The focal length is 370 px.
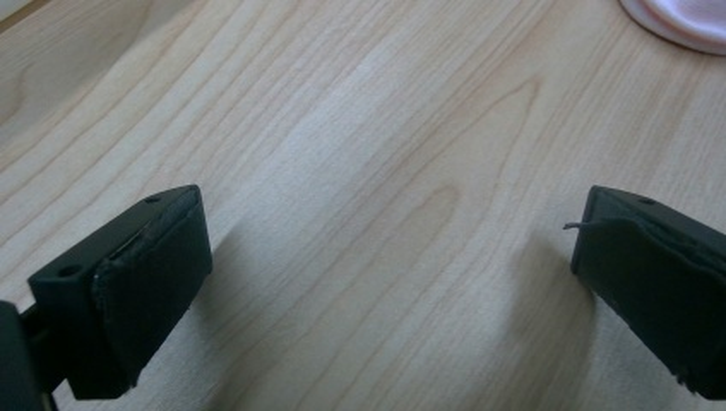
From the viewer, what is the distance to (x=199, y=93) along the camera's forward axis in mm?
116

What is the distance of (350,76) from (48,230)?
95 mm

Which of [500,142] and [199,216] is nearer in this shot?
[199,216]

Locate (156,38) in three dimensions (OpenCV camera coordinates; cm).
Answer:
(-7.0, -5.7, 12.5)

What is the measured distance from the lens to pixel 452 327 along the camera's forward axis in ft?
0.294

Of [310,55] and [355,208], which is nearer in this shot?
[355,208]

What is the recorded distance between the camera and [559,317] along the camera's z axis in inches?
3.57

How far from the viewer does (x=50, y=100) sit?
11.5 centimetres

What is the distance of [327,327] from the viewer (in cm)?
9.0

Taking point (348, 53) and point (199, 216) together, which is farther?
point (348, 53)

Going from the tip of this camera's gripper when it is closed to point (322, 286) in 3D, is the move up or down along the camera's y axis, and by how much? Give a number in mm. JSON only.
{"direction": "down", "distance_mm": 18}

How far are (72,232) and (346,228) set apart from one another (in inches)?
2.88

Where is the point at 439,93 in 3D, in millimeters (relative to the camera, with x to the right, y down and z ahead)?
(24, -35, 117)

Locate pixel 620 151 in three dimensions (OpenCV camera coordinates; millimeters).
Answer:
(76, -16, 109)

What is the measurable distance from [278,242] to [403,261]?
0.108 feet

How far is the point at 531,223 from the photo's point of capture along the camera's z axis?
100 mm

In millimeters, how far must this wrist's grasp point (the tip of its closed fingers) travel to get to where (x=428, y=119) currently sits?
30

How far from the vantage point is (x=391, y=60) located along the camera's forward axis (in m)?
0.121

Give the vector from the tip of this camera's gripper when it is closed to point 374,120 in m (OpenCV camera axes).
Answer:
(-0.007, -0.028, 0.001)

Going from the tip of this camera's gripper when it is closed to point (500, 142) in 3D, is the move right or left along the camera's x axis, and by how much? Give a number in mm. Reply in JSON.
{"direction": "right", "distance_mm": 31}

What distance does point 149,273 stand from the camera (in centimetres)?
6.6

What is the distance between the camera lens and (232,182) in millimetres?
104

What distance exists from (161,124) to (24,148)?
0.039m

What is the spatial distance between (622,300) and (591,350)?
0.025 metres

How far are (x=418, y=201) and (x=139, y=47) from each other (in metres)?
0.106
